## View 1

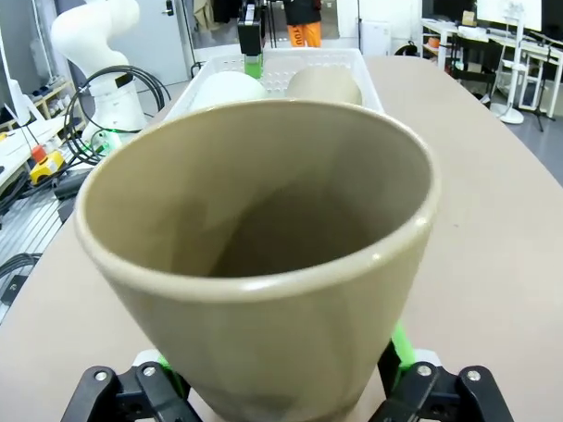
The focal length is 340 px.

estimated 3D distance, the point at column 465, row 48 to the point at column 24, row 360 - 2952 mm
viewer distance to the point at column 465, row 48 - 2180 mm
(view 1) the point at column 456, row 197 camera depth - 312 mm
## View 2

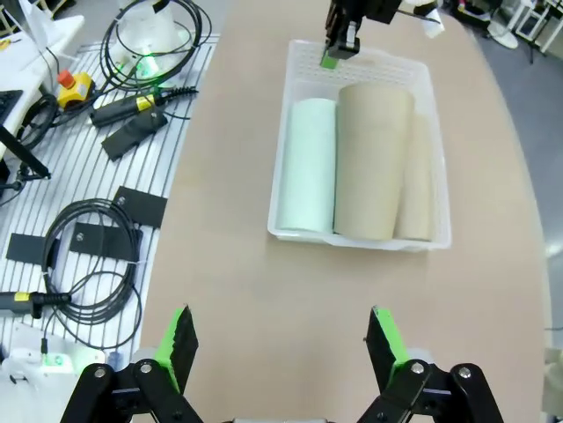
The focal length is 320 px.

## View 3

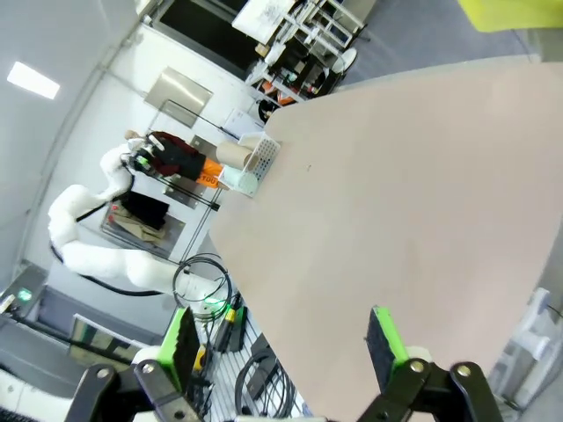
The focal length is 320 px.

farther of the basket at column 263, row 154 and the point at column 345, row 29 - The point at column 345, row 29
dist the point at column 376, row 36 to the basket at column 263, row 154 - 2721 mm
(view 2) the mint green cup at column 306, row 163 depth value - 353 mm
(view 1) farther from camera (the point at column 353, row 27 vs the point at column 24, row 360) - The point at column 353, row 27
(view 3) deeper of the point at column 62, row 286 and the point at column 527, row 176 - The point at column 62, row 286
